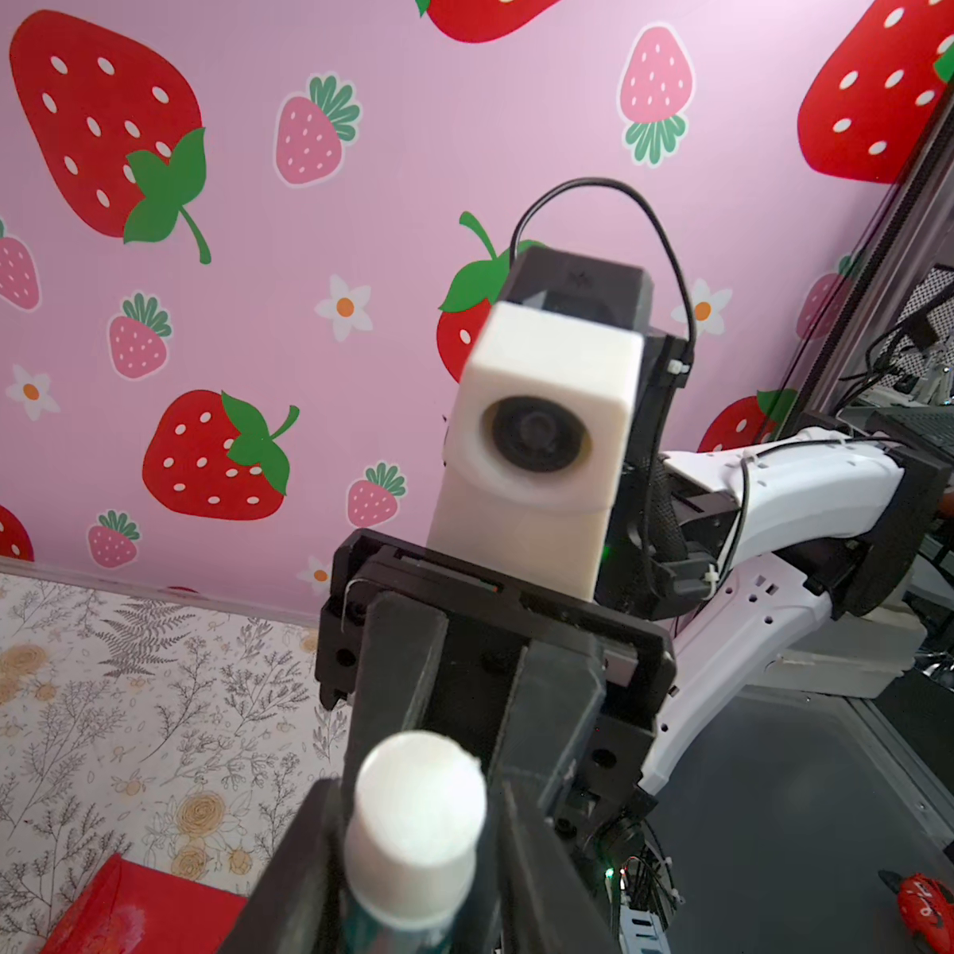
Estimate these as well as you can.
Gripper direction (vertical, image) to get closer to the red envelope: down.
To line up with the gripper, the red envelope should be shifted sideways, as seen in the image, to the right.
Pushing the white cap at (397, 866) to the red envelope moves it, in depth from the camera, farther
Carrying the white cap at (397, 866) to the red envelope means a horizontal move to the left in the frame.
